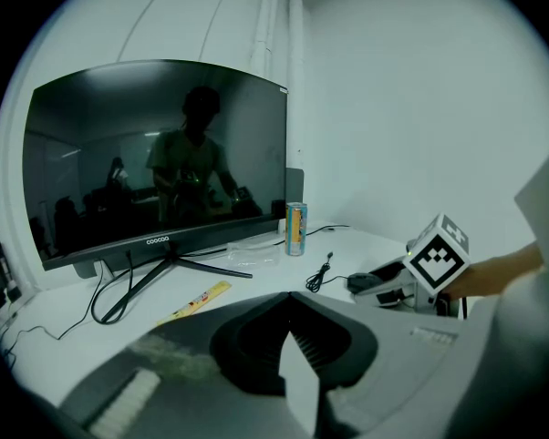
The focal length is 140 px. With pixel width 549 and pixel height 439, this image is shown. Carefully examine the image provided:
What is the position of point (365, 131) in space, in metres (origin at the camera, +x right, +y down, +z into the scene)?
(0.407, -0.406, 0.491)

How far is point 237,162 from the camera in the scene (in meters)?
0.276

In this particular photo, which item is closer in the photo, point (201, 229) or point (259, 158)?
point (201, 229)

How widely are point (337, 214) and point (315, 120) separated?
1.775ft

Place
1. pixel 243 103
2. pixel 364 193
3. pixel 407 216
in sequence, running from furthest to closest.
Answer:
pixel 364 193 → pixel 407 216 → pixel 243 103

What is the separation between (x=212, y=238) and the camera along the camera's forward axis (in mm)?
387

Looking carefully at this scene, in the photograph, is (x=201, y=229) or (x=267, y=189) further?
(x=267, y=189)

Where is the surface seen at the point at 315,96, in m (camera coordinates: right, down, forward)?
(0.223, -0.714, 0.623)

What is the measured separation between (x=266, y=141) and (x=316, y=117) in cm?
60.3

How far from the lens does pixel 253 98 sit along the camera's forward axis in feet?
0.823

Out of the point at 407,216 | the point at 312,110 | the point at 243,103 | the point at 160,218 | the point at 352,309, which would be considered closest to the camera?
the point at 352,309

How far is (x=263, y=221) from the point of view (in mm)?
353

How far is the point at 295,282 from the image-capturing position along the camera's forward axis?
27.4 cm

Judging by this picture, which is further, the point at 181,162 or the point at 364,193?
the point at 364,193

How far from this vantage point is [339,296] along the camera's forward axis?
8.94 inches

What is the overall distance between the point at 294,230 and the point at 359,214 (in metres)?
0.434

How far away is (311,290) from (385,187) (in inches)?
21.18

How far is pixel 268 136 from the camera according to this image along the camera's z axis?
300 mm

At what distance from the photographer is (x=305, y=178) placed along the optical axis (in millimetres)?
706

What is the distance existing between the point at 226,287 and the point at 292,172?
0.433 metres

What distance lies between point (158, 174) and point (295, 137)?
0.521 m

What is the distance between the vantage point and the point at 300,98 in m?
0.501

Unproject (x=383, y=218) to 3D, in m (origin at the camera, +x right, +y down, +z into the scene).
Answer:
(0.475, -0.007, 0.501)
